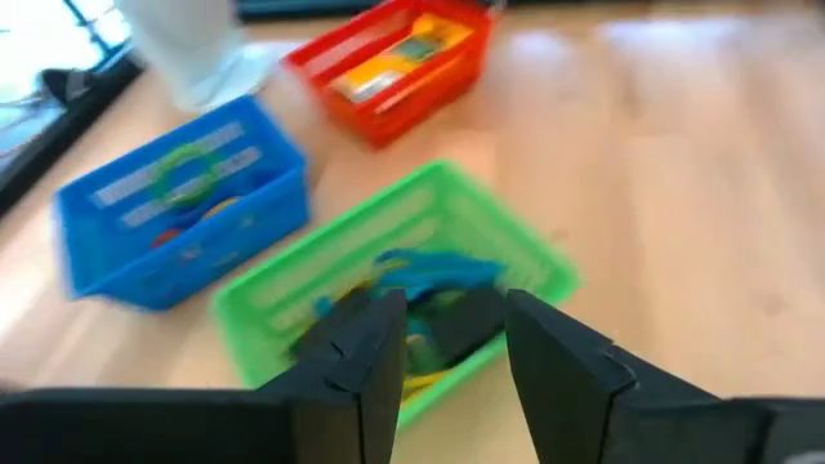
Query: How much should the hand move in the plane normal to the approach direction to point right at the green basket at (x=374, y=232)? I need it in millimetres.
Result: 36 to the left / 28 down
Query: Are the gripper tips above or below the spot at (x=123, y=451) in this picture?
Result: Above.
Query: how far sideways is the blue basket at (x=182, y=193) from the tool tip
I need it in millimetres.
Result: 201 to the left
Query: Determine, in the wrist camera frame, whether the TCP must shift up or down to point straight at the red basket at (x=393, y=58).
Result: up
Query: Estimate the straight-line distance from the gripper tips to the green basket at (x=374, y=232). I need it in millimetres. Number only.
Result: 147
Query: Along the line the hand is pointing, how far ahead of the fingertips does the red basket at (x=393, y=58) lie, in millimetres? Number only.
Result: 333
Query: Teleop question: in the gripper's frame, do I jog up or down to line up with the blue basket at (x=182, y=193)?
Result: down
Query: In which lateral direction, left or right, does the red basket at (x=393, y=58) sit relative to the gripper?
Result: left
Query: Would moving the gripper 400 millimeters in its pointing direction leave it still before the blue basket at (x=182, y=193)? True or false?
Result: False.
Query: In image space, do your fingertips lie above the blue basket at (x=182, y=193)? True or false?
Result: False.
